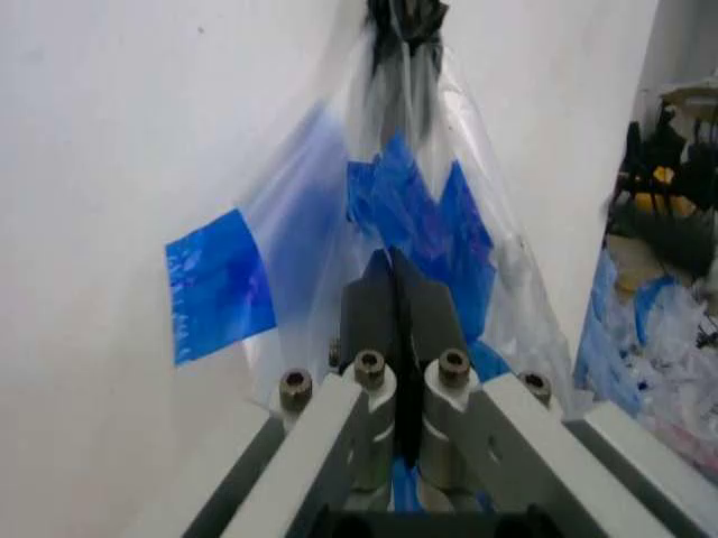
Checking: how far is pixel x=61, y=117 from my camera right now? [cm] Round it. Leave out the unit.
18
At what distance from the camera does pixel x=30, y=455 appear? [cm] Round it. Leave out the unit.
20
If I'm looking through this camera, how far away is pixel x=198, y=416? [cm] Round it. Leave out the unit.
26
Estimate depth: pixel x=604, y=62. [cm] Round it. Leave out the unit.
50
